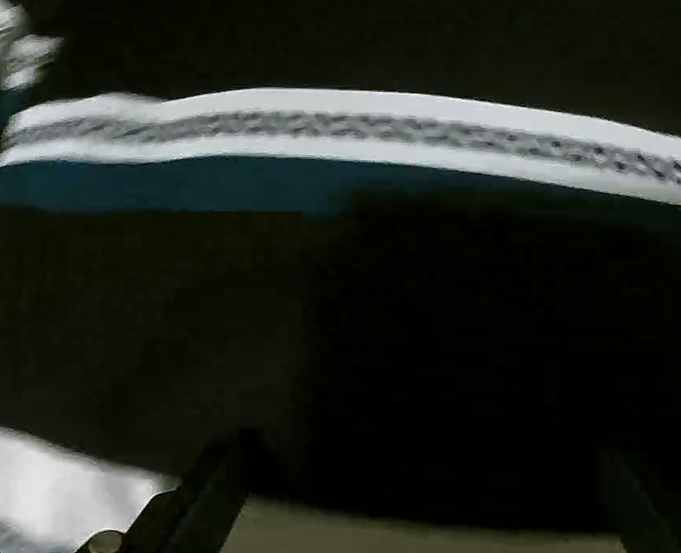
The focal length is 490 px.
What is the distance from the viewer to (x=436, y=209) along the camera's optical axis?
0.429 feet

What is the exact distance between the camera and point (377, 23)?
0.150 m

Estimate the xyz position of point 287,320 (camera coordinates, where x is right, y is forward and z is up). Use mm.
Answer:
(-14, 132, -12)

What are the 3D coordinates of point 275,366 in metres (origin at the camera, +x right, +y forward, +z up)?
(-0.018, 0.131, -0.024)

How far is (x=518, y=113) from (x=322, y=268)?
0.072 meters

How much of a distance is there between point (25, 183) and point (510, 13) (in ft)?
0.611

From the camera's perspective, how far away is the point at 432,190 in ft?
0.433

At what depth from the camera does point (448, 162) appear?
13.3 centimetres

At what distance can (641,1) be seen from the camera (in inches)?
5.46

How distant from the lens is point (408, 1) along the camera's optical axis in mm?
151

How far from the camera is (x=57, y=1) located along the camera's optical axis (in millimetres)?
192

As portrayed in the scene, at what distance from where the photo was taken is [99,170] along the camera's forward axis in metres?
0.154

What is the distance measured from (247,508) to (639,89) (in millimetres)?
174

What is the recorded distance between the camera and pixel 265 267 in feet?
0.449

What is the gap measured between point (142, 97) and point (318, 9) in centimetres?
6.9

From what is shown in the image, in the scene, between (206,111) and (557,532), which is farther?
(206,111)

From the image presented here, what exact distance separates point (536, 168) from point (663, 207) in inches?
1.58

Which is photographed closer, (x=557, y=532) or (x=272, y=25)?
(x=557, y=532)

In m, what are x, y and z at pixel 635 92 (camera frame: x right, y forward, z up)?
(0.091, 0.129, 0.061)

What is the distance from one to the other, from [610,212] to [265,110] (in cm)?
10.7
